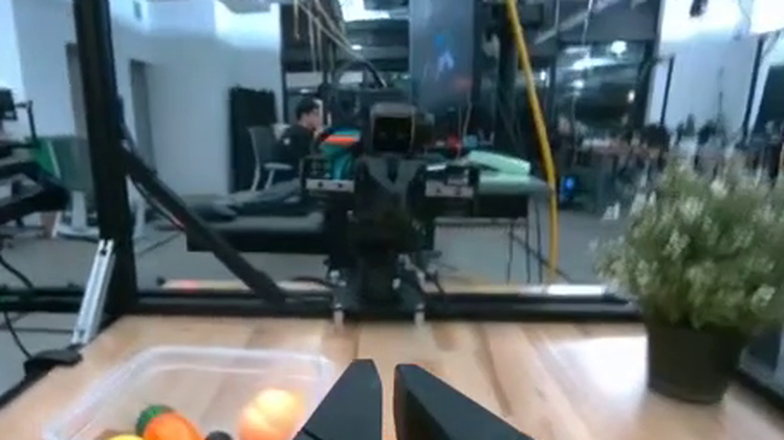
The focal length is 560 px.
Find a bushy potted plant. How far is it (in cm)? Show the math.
Pixel: (722, 257)
Endpoints: (650, 190), (769, 328)
Size in the image = sqrt((769 - 650)**2 + (328 - 190)**2) = 182 px
True size ~ 15.0 cm
Depth = focal length * true size / size in the image = 560 * 15.0 / 182 = 46.2 cm
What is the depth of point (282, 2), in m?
4.605
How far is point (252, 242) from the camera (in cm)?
117.9
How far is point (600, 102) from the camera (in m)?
4.601
